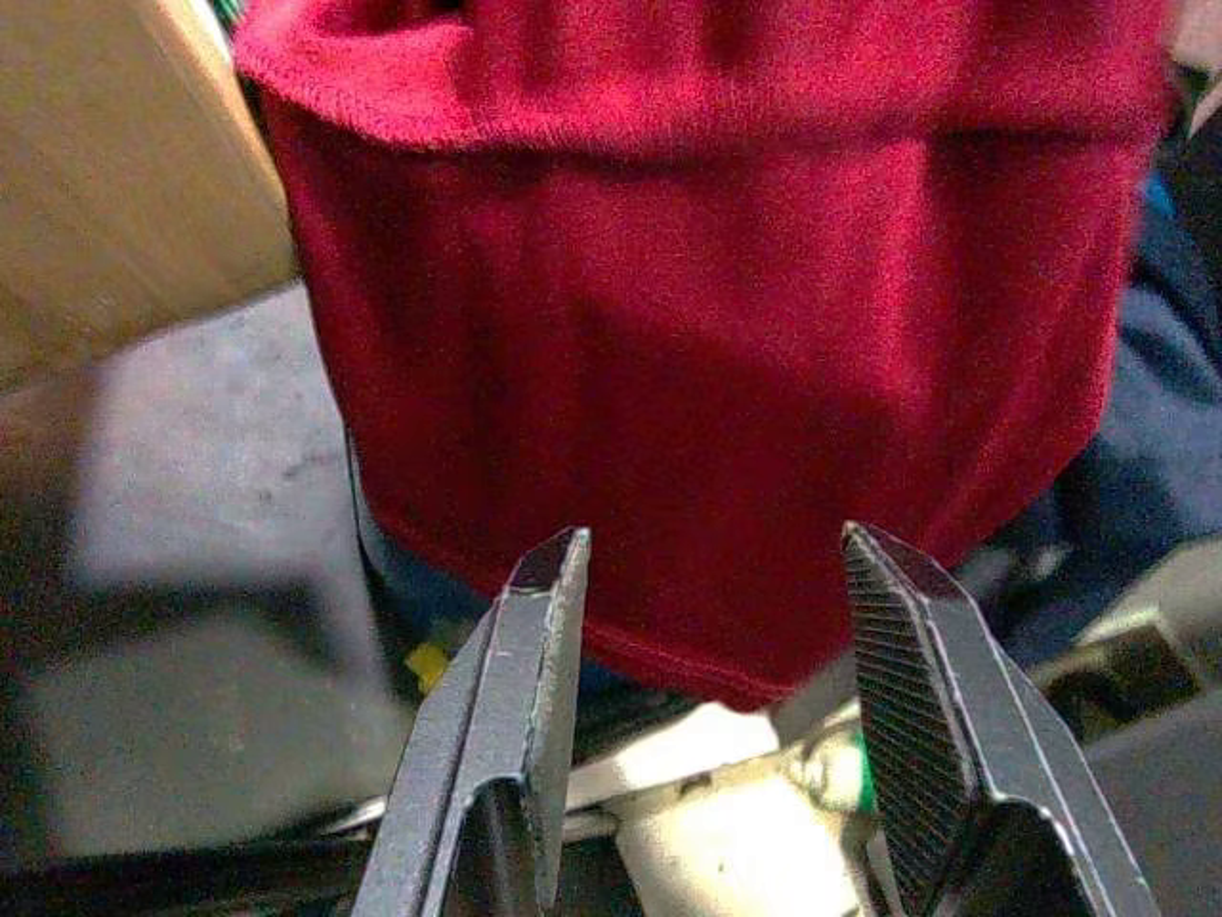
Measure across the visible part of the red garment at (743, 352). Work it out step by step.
Physical size ≈ 17.0 cm
Endpoints: (323, 352), (1110, 352)
Size in the image = 1110 − 323 = 787 px
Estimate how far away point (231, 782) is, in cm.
30.8
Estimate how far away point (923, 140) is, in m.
0.139
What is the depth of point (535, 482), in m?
0.187
